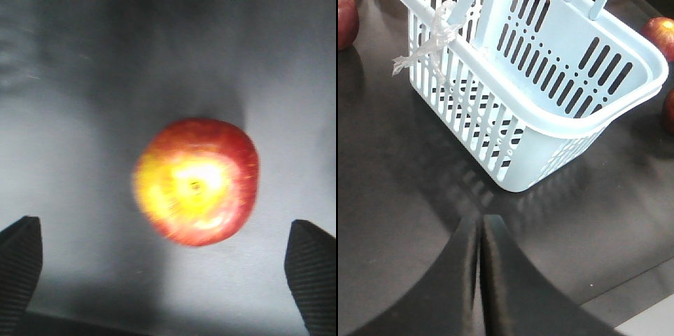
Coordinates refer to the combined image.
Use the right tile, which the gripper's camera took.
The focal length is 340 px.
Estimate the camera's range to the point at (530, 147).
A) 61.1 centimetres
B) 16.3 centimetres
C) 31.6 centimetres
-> C
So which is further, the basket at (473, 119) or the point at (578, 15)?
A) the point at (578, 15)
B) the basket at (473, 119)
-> A
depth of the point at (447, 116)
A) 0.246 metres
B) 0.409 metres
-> B
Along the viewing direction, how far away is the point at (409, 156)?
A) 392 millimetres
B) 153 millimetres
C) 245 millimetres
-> A
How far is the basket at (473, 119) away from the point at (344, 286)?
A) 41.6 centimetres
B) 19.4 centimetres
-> B
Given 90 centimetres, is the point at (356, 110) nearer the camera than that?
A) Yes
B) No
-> A
